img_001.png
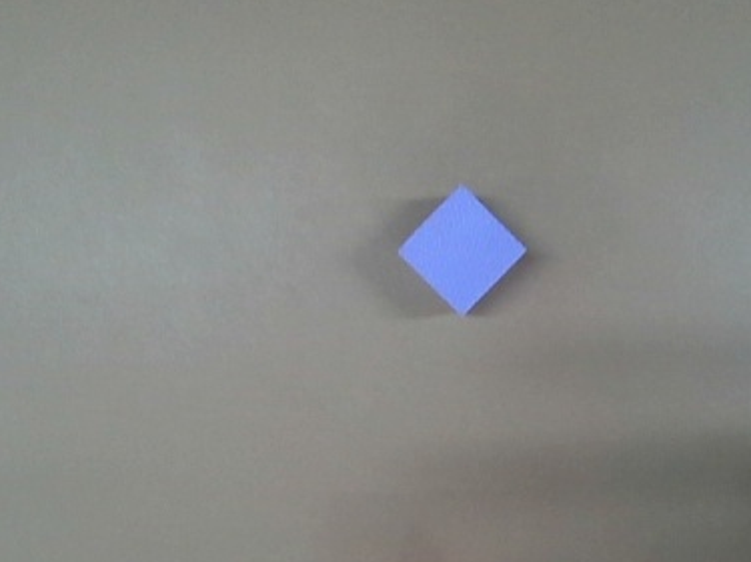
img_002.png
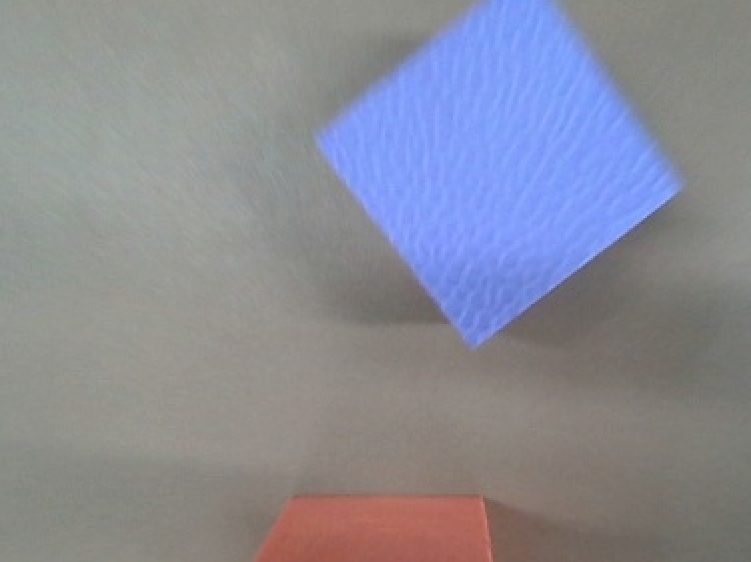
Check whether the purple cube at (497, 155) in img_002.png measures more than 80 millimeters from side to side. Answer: no
